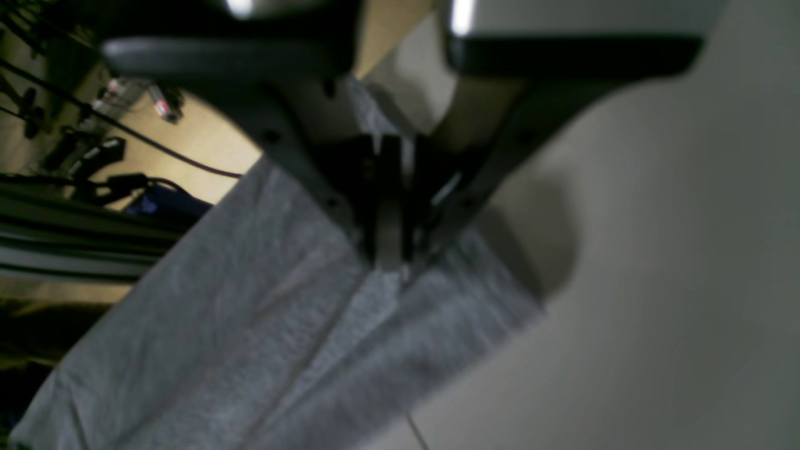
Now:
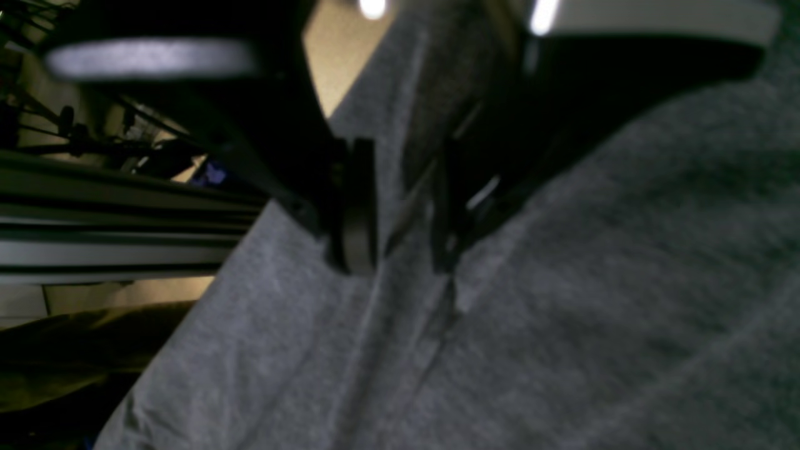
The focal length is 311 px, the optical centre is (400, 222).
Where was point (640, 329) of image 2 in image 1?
[331, 334]
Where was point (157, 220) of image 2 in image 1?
[96, 241]
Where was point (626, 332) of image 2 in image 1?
[327, 336]
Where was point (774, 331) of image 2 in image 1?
[374, 340]
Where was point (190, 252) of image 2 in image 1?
[115, 266]
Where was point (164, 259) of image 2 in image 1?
[95, 269]
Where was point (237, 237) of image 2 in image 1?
[155, 258]
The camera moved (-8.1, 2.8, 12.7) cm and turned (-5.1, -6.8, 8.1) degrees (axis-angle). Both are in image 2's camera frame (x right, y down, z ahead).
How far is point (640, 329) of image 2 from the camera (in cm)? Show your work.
Same point in image 1: (331, 334)
Lens distortion: too large to triangulate
Estimated depth ≈ 9.9 cm
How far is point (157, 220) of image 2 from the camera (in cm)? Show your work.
Same point in image 1: (96, 241)
Lens distortion: too large to triangulate
Estimated depth ≈ 24.9 cm
